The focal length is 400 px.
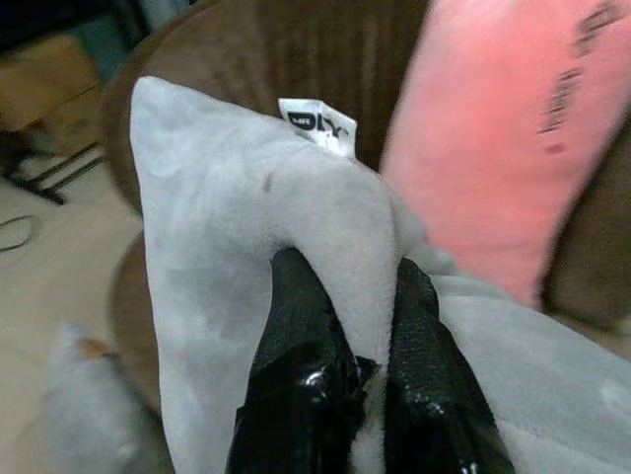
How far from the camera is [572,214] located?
44.3cm

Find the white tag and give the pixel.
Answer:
(317, 124)

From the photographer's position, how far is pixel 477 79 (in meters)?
0.421

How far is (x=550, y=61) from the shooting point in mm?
378

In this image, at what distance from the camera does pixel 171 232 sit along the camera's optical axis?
138 mm

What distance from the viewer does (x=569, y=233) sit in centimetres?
45.3

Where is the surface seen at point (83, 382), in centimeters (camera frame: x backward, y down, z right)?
(-57.0, 20.9, -33.3)

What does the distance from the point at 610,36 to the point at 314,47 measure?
45.0 cm

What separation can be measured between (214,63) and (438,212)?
47.4cm

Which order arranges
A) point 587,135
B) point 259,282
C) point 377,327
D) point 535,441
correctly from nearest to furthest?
1. point 377,327
2. point 535,441
3. point 259,282
4. point 587,135

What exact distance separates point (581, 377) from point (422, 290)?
0.056m

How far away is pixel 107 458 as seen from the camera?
0.495m

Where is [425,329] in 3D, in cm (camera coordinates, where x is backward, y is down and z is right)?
(-6.1, 1.4, 1.6)

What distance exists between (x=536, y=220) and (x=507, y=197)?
1.49 inches

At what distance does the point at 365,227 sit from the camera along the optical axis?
72mm

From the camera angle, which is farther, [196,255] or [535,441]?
[196,255]

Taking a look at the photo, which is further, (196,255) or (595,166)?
(595,166)

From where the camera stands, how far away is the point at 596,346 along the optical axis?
0.348 ft
